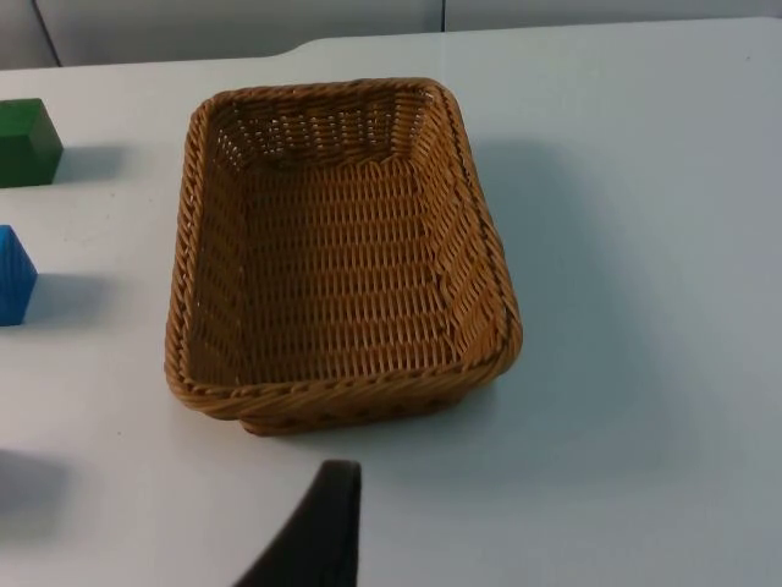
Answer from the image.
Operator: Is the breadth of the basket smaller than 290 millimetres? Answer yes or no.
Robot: Yes.
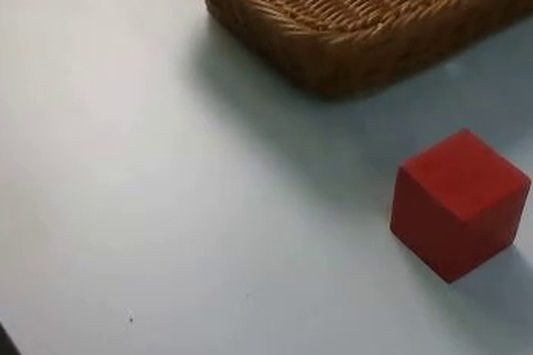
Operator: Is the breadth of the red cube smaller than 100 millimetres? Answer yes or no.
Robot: Yes.
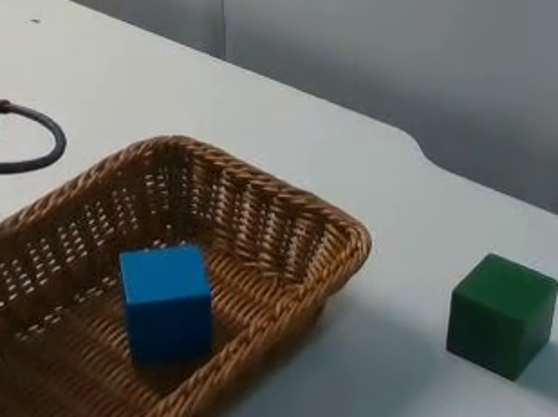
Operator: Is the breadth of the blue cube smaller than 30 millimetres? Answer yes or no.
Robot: No.
